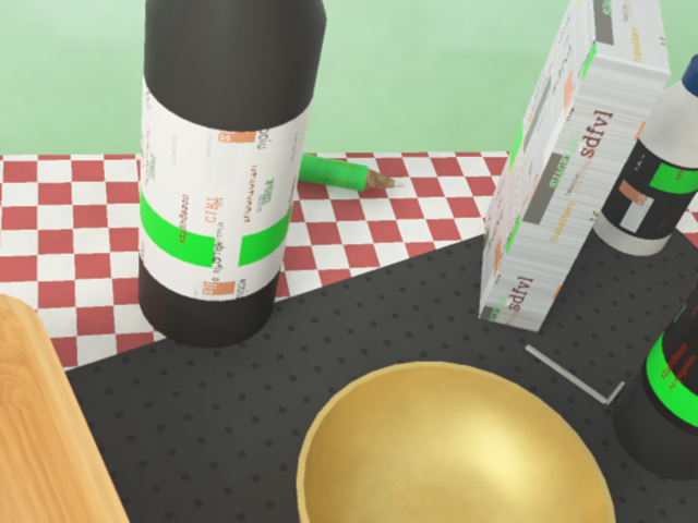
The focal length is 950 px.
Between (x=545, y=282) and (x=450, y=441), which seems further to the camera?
(x=545, y=282)

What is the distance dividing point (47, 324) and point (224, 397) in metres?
0.102

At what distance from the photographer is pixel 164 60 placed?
38.4 cm

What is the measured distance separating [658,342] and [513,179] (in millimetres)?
127

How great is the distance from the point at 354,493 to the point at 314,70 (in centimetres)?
20.0

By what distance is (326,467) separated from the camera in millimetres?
442

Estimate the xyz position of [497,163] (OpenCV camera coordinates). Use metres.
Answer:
(0.104, -0.068, 0.658)

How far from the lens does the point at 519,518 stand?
459 millimetres

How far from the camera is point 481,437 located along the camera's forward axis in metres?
0.475

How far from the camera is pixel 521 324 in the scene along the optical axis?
1.810 ft

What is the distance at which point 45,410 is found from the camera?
41.2 centimetres

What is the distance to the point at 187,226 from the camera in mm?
440

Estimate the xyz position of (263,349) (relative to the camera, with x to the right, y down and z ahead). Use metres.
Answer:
(-0.046, 0.047, 0.511)

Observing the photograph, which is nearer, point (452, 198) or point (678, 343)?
point (678, 343)

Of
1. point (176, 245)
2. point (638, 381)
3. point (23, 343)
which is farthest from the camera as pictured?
point (638, 381)

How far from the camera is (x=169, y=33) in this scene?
37.3 centimetres

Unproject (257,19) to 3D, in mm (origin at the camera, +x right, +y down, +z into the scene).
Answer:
(-35, -94, 366)

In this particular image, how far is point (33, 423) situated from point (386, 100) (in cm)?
68.6

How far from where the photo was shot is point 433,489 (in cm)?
46.6

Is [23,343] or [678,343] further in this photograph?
[678,343]

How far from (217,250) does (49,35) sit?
0.552m

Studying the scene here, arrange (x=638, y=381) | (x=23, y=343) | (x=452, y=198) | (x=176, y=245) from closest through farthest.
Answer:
(x=23, y=343)
(x=176, y=245)
(x=638, y=381)
(x=452, y=198)

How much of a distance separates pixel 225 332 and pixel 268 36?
0.598 ft
